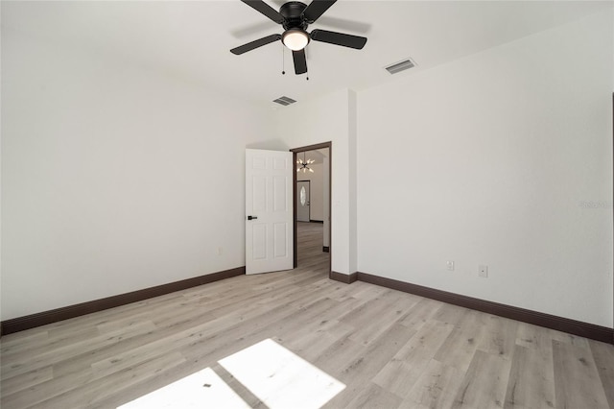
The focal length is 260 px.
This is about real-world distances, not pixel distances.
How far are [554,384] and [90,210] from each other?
454 centimetres

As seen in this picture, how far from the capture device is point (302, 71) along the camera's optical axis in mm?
2672

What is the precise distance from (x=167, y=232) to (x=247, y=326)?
6.05 feet

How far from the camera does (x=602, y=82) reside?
2.33m

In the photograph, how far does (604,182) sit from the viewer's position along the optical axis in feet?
7.57

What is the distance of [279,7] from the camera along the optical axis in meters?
2.29

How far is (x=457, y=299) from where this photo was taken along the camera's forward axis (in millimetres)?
3090

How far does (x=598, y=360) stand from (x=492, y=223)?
1345mm

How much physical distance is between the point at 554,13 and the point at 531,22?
0.52 ft

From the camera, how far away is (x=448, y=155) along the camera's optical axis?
10.4 ft

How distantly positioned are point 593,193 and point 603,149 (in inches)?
15.6

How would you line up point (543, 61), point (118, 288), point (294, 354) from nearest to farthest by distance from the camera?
point (294, 354)
point (543, 61)
point (118, 288)

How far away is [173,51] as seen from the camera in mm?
2949

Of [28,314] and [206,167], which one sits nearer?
[28,314]

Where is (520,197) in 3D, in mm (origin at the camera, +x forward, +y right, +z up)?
(2703, 2250, 76)

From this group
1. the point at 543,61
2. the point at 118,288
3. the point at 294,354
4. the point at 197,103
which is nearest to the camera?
the point at 294,354

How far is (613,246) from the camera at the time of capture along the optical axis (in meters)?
2.27

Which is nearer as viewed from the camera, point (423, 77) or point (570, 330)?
point (570, 330)

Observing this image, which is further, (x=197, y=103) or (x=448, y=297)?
(x=197, y=103)

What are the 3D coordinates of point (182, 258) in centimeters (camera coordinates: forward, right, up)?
(370, -179, -78)

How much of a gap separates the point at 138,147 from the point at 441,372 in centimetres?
399

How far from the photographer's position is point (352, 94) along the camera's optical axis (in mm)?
3977

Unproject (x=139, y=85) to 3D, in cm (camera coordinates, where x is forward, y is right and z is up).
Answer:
(331, -216, 153)
